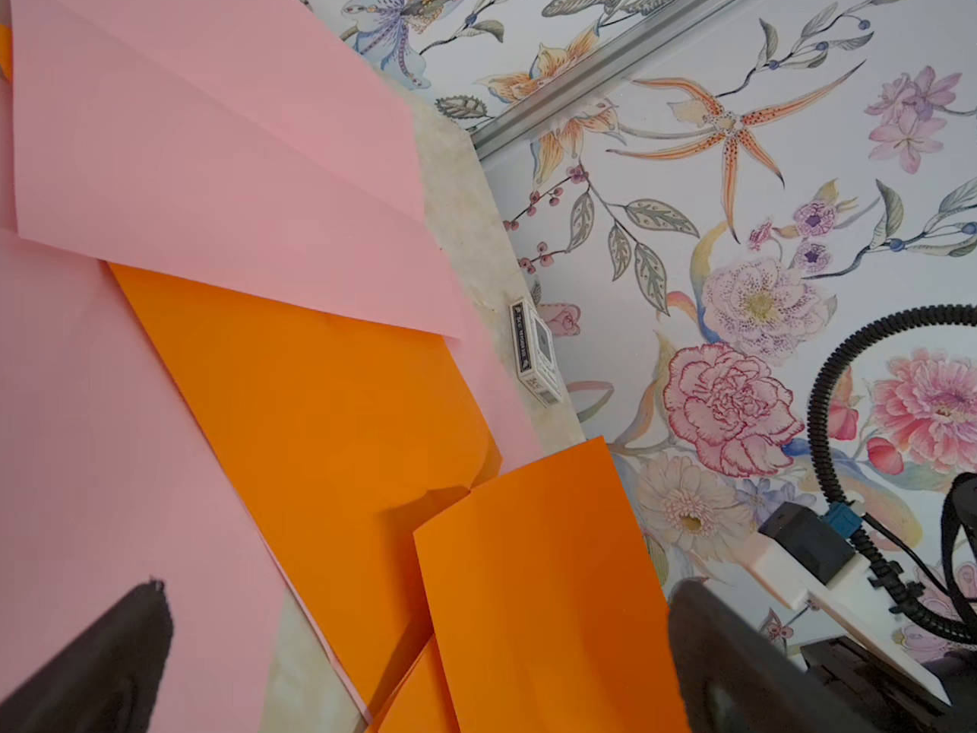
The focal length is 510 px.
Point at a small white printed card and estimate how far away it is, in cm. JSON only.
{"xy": [533, 353], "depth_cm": 49.9}
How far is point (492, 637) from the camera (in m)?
0.280
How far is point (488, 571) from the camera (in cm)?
29.9
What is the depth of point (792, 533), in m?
0.272
